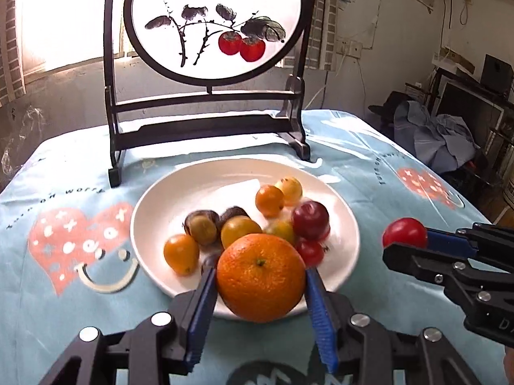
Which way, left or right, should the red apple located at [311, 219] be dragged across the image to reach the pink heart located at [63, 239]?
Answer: Left
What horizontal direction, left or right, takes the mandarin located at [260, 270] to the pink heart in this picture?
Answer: Left
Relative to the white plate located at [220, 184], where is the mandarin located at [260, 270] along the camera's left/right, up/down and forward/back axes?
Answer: 5.7 centimetres right, then 6.1 centimetres down, then 24.7 centimetres back
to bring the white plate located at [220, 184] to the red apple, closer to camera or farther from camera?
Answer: Closer
